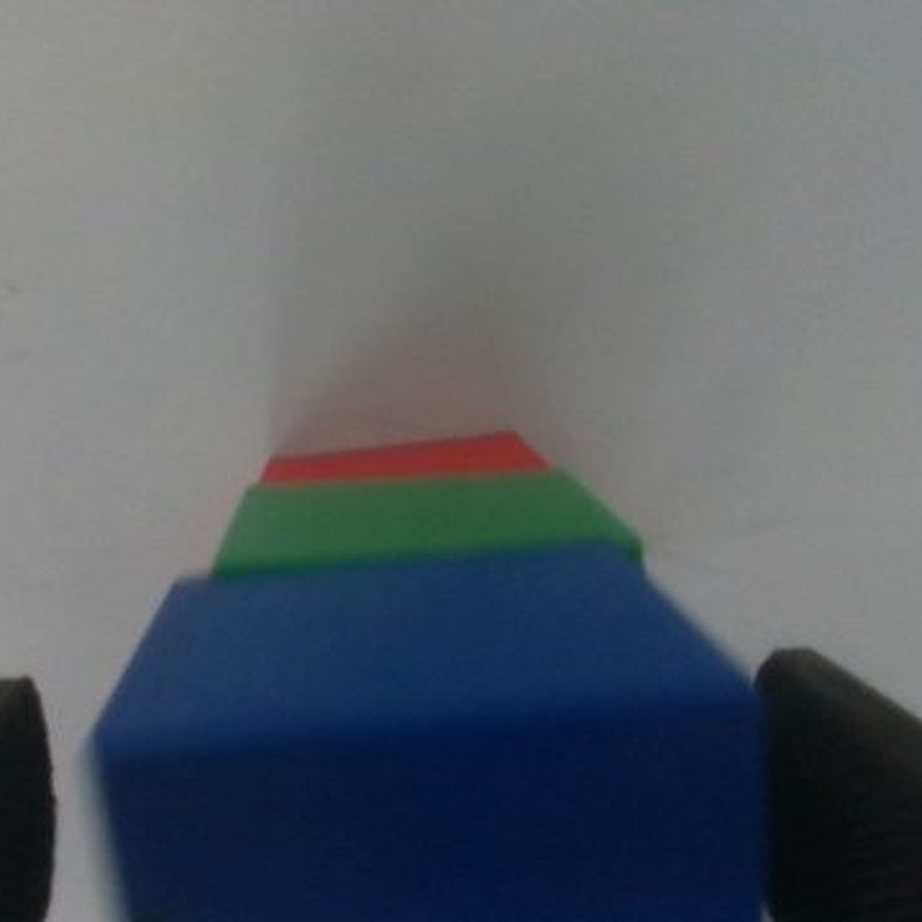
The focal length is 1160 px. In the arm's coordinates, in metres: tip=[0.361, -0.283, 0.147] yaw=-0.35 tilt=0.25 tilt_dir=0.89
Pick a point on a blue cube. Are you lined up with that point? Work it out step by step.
Blue cube: at (418, 741)
Spot straight below the gripper: (406, 755)
Offset right in the picture ≈ 0.002 m
Offset up in the picture ≈ 0.001 m
Picture right, in the arm's axes = (cos(yaw), sin(yaw)) = (cos(-0.35), sin(-0.35)) = (0.939, -0.343)
Picture up, in the arm's axes = (-sin(yaw), cos(yaw)) = (0.343, 0.939)
Move = offset right × picture right + offset up × picture up = 0.002 × (0.939, -0.343) + 0.001 × (0.343, 0.939) = (0.002, 0.000) m
Goal = tip + move = (0.361, -0.283) + (0.002, 0.000) = (0.363, -0.283) m
Length of the move = √(0.002² + 0.000²) = 0.002 m
Lined up (within 0.02 m)? 0.002 < 0.02, so yes
